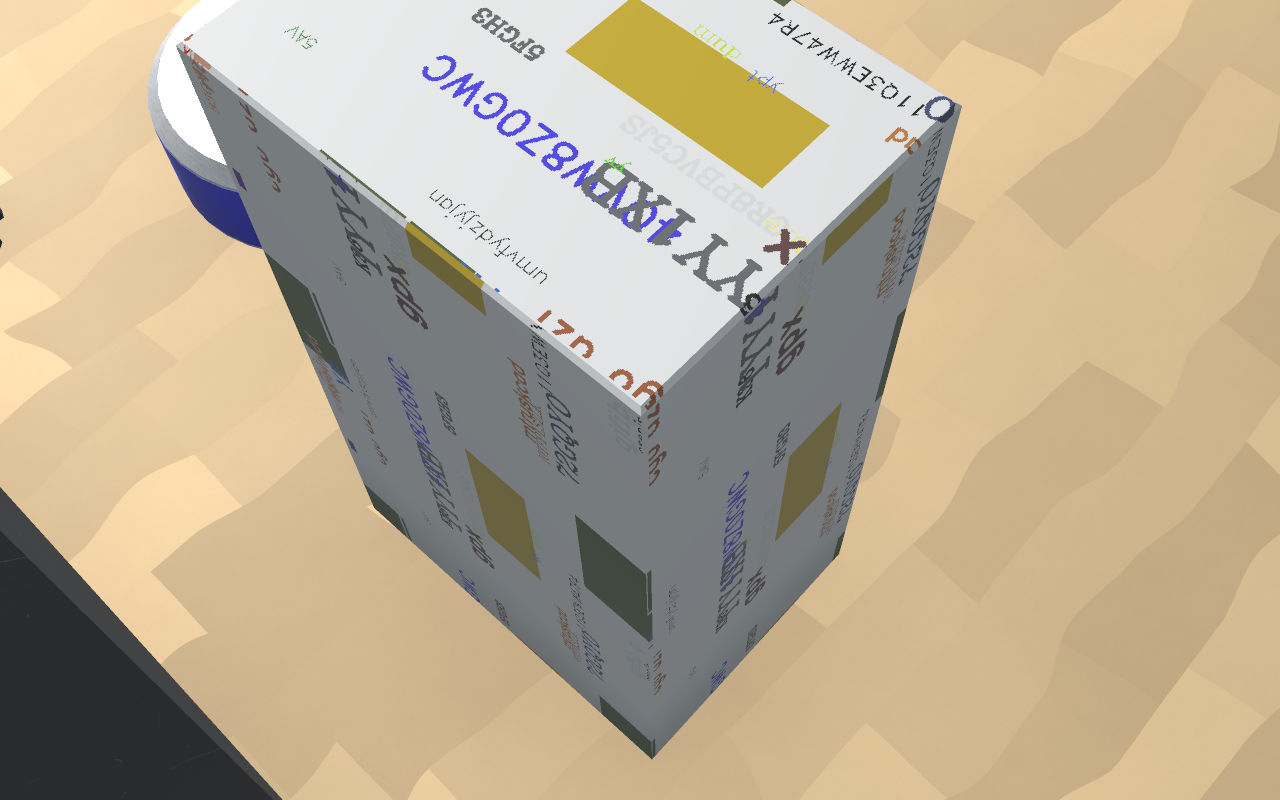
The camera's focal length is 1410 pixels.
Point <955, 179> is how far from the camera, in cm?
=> It's roughly 40.7 centimetres from the lens.
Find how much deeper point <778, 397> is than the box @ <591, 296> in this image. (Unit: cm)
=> Point <778, 397> is 3.5 centimetres farther back.
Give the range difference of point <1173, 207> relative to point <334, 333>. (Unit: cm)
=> Roughly 13.7 centimetres farther from the camera.
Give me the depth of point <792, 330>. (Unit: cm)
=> Its depth is about 20.8 centimetres.
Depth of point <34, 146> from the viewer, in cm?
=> It's about 41.8 centimetres away.
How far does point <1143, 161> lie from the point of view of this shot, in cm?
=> I'd estimate 40.9 centimetres.
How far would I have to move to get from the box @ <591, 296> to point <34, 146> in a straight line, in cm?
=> 29.4 centimetres or so.
